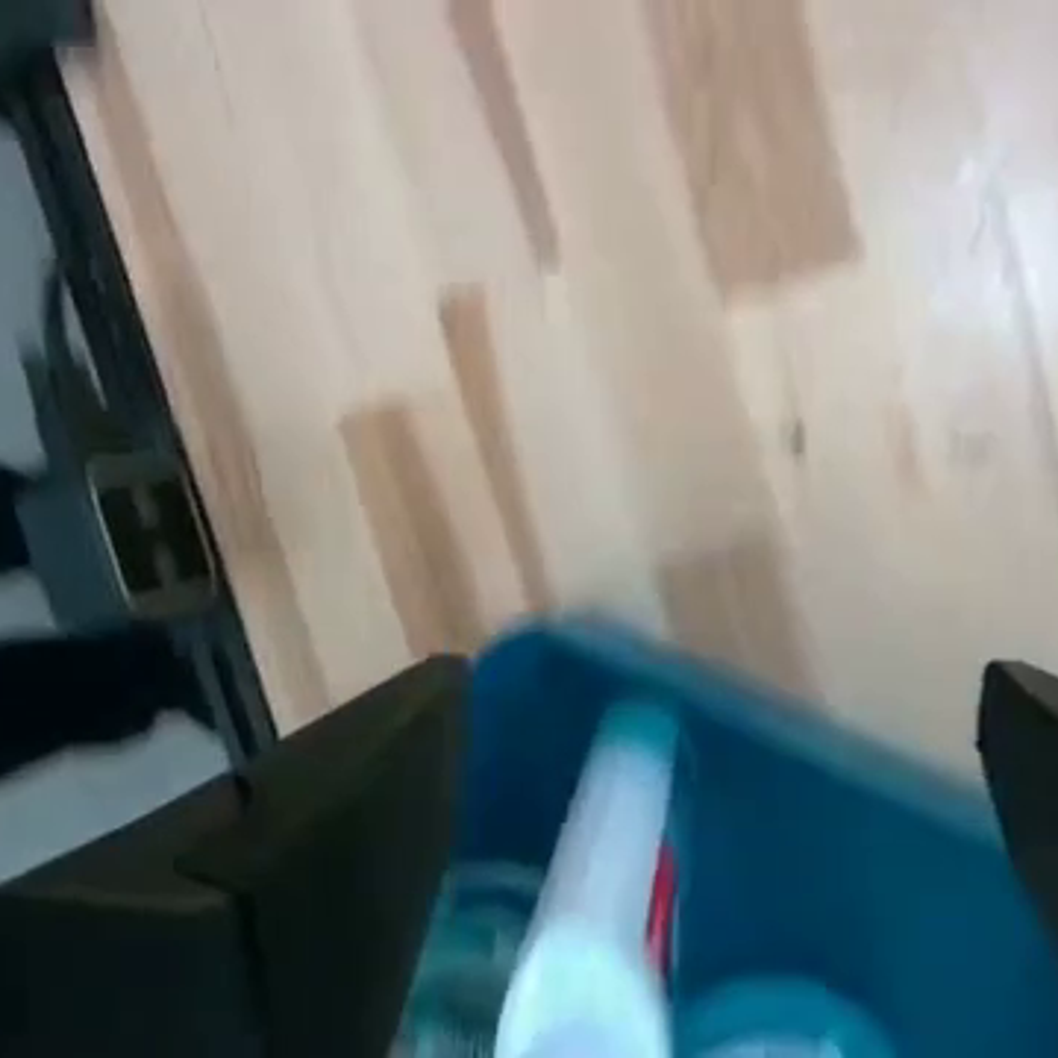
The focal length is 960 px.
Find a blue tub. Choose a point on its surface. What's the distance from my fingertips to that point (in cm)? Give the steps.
Where the fingertips would meet: pixel (731, 698), depth ≈ 10.9 cm
Blue tub: pixel (850, 883), depth ≈ 32.4 cm
Forward = object depth − fingertip depth = 32.4 − 10.9 = 21.5 cm
Right of the fingertips ≈ 6.2 cm
Down from the fingertips ≈ 10.0 cm
Total distance = √(forward² + right² + down²) = √(21.5² + 6.2² + 10.0²) = 24.5 cm
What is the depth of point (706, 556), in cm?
31.4
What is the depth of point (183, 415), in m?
0.322
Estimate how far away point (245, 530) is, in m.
0.326
